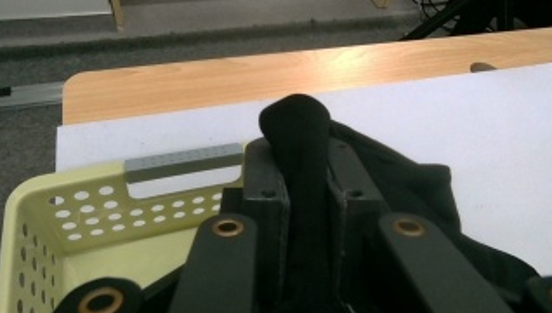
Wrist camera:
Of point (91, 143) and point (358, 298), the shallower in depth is point (358, 298).
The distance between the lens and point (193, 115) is 37.9 centimetres.
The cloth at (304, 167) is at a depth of 9.4 centimetres.
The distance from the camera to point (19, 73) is 116.0 centimetres.
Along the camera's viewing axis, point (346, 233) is 7.9 centimetres out.
